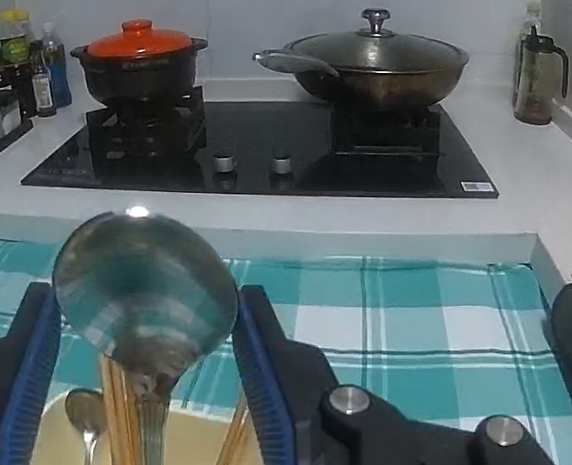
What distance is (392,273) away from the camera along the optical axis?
0.68 meters

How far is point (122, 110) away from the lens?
2.918ft

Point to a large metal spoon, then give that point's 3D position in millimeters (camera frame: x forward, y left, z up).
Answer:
(144,293), at (97, 26, -12)

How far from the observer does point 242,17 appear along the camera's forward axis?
1.09 m

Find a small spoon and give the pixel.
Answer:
(85, 423)

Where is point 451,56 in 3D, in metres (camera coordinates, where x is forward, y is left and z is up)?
(0.811, -0.282, 0.270)

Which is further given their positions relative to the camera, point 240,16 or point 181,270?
point 240,16

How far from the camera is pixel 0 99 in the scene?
0.92 meters

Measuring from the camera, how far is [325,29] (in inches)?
43.33

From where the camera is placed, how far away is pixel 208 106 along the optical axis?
3.615 feet

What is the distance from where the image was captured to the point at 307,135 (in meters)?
0.95

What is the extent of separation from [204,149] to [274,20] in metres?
0.39

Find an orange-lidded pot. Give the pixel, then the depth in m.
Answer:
(140, 67), 0.822 m

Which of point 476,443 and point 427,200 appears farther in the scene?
point 427,200

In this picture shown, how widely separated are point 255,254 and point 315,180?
166mm

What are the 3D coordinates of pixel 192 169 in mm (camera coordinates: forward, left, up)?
(826, 146, 99)

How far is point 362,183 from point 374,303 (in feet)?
0.71

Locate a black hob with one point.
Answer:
(266, 154)

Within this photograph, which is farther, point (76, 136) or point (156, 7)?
point (156, 7)

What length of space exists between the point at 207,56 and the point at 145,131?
34.0 centimetres

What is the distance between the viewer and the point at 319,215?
0.71 m

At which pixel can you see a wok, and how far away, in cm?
(370,67), 75.4 cm
